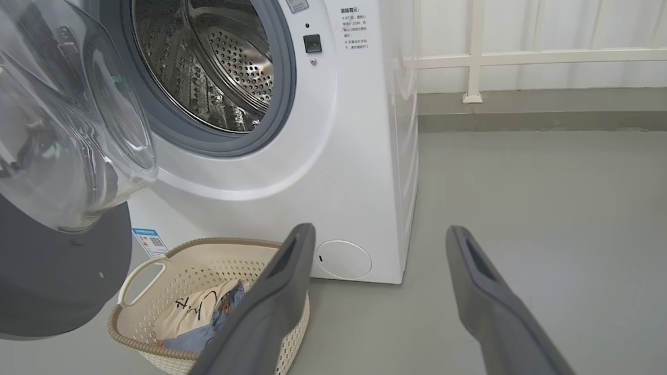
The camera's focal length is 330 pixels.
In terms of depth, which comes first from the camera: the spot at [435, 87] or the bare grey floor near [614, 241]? bare grey floor near [614, 241]
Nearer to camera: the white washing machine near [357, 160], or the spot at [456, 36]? white washing machine near [357, 160]
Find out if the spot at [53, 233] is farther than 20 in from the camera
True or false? false
